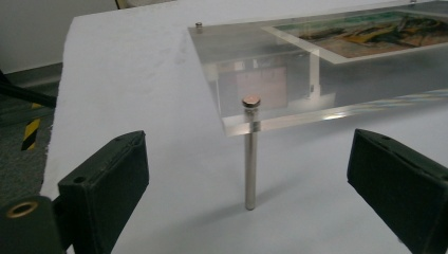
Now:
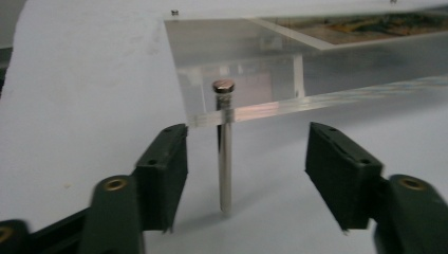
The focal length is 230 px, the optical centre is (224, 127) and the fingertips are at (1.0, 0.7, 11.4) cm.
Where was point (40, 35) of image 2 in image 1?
[84, 52]
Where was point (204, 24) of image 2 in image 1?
[226, 35]
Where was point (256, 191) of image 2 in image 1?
[278, 185]
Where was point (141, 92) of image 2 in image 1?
[172, 98]
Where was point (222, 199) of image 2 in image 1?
[247, 197]
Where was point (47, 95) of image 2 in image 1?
[92, 103]
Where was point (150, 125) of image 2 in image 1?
[181, 127]
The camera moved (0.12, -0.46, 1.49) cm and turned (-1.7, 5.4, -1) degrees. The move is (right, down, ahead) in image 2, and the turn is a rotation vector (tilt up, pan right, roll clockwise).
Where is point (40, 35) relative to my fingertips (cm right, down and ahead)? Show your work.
Same point in image 1: (84, 52)
Lens distortion: small
With the camera's turn undone = (84, 52) rotated by (1.7, -5.4, 1) degrees = (52, 36)
Disparity in x = 52 - 40 = 12 px
Pixels from centre = 52 - 224 = -172 px
Depth = (focal length · move right - pixels from centre · move ahead) / disparity = (230 · 0.12 - (-172) · 1.49) / 12 = (27.6 - (-256.28)) / 12 = 283.88 / 12 = 23.7 cm
Right of the camera ≈ -19.1 cm
Down from the camera ≈ -9.6 cm
From the fingertips = (right, down, depth) - fingertips = (-19.1, -9.6, 23.7) - (1.0, 0.7, 11.4) = (-20.1, -10.3, 12.3) cm
Between the fingers? no
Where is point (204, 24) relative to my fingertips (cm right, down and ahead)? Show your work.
Same point in image 1: (226, 35)
Lens distortion: small
With the camera's turn undone = (226, 35) rotated by (1.7, -5.4, 1) degrees = (206, 27)
Disparity in y = 27 - 24 = 3 px, too small to triangulate
Depth by eye ≈ 26.8 cm
Right of the camera = (x - centre x) · depth / focal length = (204 - 224) · 26.8 / 230 = -2.3 cm
Down from the camera = (y - centre y) · depth / focal length = (24 - 127) · 26.8 / 230 = -12.0 cm
From the fingertips = (right, down, depth) - fingertips = (-2.3, -12.0, 26.8) - (1.0, 0.7, 11.4) = (-3.3, -12.7, 15.4) cm
Between the fingers? no
